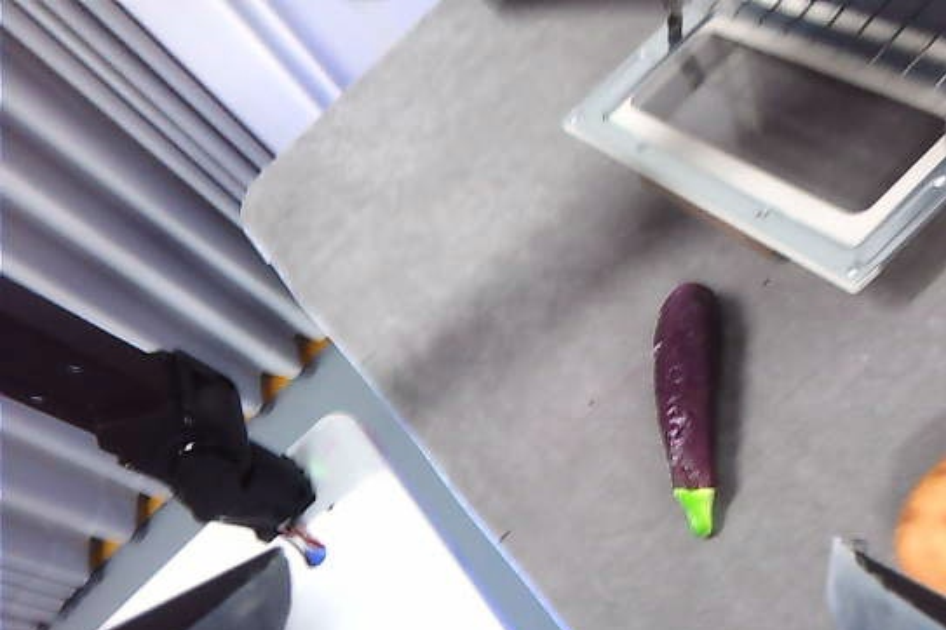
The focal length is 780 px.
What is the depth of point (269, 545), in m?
0.606
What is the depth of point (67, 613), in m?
1.798
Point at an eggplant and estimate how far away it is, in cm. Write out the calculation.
Pixel: (687, 335)
Opposite edges: (687, 284), (687, 519)
Size in pixels = 519 - 284 = 235 px
Actual size ≈ 15.4 cm
Distance from the camera = focal length · actual size / size in pixels = 780 · 15.4 / 235 = 51.1 cm
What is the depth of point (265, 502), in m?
0.572
